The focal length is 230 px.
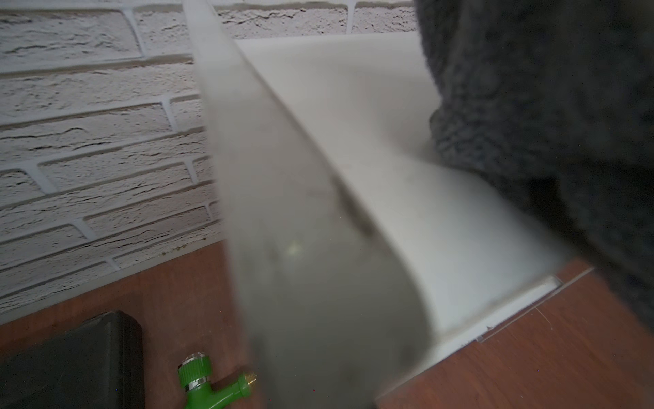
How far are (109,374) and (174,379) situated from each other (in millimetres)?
77

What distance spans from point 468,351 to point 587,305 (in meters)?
0.269

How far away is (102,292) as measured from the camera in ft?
1.284

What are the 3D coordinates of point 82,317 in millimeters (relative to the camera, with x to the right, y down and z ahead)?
(-386, 164, 366)

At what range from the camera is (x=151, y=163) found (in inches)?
14.12

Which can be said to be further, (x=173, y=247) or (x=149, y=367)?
(x=173, y=247)

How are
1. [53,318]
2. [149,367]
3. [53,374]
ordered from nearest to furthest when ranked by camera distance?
1. [53,374]
2. [149,367]
3. [53,318]

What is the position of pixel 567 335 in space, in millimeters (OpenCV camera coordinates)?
(414, 200, 384)

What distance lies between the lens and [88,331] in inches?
11.19

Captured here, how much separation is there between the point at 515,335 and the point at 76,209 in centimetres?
71.8

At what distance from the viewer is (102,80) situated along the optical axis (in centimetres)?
27.6

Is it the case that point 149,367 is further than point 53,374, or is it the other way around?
point 149,367

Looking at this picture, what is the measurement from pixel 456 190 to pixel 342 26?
0.430 m

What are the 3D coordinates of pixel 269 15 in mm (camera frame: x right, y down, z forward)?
(-76, -257, 324)

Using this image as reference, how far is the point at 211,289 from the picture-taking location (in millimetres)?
397

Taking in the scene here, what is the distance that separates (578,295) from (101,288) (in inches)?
34.33

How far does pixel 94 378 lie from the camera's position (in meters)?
0.254

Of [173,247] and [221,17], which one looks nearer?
[221,17]

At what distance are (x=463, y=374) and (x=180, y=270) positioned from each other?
0.493m

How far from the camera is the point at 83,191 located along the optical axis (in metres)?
0.332

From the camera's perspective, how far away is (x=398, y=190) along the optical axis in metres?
0.059

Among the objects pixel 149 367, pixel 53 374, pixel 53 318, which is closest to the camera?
pixel 53 374

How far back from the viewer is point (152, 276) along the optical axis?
16.12 inches
